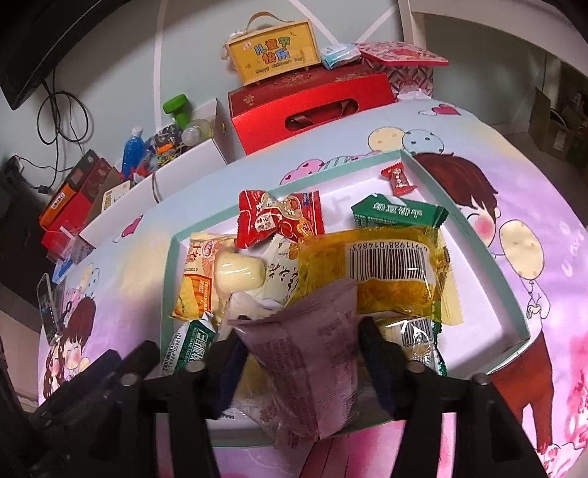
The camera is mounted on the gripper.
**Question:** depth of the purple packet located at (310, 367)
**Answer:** Approx. 8.9 cm

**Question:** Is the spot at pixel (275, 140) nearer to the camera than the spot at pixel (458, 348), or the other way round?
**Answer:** The spot at pixel (458, 348)

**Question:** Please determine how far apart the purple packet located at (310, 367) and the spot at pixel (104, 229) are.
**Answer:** Approx. 54.8 cm

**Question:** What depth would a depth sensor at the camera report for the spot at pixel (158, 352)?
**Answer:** Approx. 13.4 cm

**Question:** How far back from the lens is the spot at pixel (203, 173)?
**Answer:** Approx. 41.1 cm

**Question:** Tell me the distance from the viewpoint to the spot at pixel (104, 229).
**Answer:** Approx. 41.2 cm

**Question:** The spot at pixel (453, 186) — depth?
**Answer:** Approx. 20.9 cm

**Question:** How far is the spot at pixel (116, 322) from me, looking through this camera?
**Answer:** Approx. 25.2 cm

